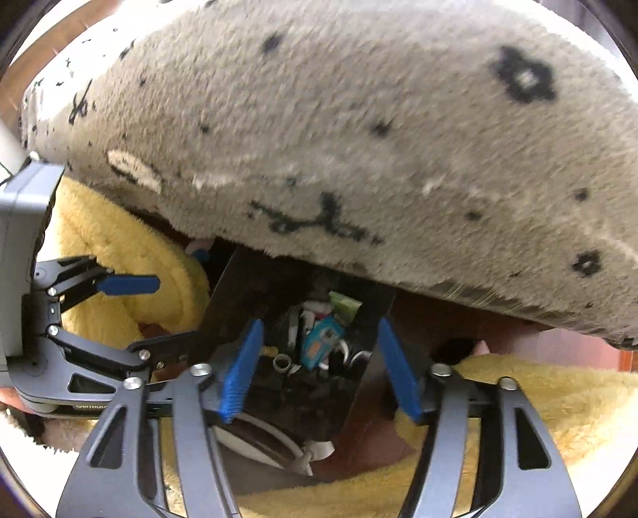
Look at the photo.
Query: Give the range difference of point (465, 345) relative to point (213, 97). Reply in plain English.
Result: It's 278 mm deeper.
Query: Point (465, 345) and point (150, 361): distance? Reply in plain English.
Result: About 463 mm apart.
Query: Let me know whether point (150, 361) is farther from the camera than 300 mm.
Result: No.
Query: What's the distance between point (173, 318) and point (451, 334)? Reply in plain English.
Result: It's about 471 mm.
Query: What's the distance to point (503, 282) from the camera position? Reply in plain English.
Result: That's 141 mm.
